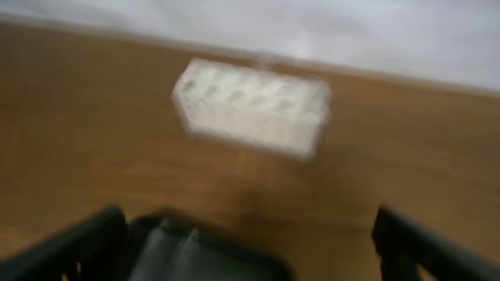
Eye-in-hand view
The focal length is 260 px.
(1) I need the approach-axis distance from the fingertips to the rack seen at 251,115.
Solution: Estimated 0.213 m.
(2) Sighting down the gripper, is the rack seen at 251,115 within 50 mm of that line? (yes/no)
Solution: no
